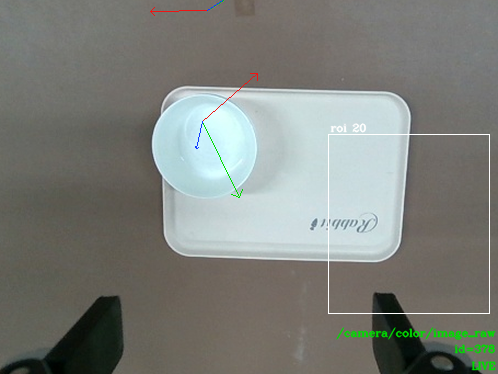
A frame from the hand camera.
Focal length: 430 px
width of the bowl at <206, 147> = 11.9 cm
